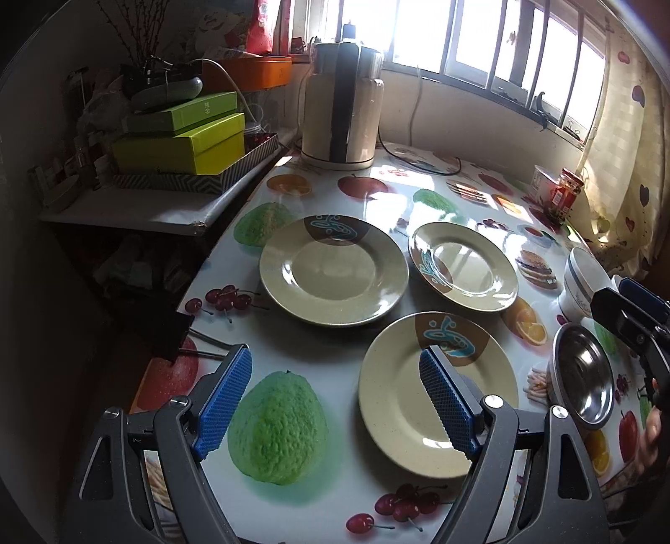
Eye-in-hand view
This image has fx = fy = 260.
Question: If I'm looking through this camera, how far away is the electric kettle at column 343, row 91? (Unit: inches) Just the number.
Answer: 11.2

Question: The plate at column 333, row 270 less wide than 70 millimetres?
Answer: Nope

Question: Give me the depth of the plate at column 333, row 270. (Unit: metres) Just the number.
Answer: 0.261

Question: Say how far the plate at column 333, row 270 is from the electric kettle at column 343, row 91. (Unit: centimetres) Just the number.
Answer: 25.2

